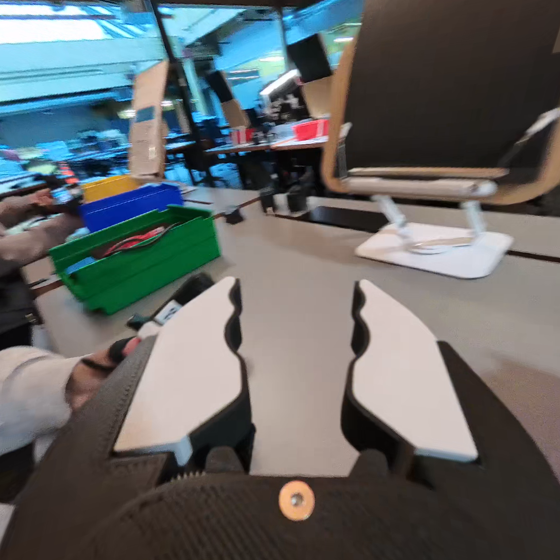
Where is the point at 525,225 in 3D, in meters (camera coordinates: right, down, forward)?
(0.453, -0.098, 0.518)

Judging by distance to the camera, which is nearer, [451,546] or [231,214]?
[451,546]

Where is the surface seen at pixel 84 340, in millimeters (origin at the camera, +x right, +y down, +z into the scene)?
(-322, 103, 507)

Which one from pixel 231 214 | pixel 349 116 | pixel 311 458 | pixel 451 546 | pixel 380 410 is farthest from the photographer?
pixel 231 214

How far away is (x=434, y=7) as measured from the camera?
387mm

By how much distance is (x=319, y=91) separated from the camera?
2042 mm

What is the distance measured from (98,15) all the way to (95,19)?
7.3cm

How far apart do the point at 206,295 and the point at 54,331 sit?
590 millimetres

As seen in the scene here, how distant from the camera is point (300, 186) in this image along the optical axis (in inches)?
32.78

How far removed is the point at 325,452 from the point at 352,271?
0.321 metres

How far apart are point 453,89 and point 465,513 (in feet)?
1.524

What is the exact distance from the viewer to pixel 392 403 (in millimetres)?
69

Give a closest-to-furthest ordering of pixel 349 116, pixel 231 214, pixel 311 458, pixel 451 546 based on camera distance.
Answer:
pixel 451 546 → pixel 311 458 → pixel 349 116 → pixel 231 214

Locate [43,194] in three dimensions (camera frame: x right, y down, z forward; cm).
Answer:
(-78.3, -28.0, 105.8)

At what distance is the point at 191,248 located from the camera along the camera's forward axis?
635 mm

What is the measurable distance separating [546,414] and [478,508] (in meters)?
0.281

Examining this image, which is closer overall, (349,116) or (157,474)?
(157,474)

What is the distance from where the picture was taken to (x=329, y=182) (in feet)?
1.724

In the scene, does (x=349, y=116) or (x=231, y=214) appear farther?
(x=231, y=214)

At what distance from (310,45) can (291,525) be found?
227.4 cm

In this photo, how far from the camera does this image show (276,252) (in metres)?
0.652

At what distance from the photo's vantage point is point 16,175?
4150 mm

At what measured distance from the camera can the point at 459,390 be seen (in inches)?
2.83
